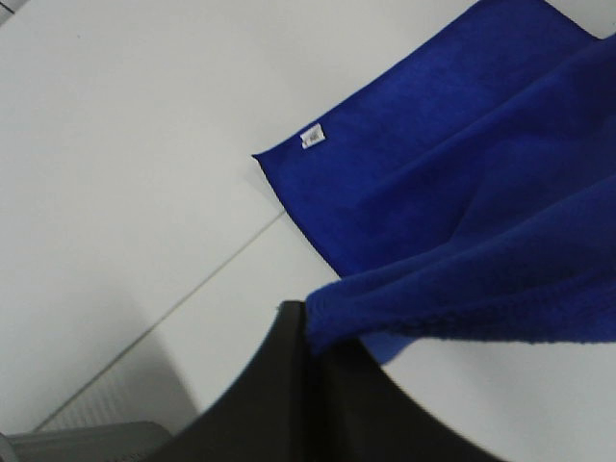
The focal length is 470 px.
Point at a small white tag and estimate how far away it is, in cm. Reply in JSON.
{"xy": [313, 138], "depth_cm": 52.7}
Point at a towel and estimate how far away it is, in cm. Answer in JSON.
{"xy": [462, 221], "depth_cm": 44.1}
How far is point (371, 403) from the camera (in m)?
0.073
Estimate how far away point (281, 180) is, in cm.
52.4
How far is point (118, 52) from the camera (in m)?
0.677
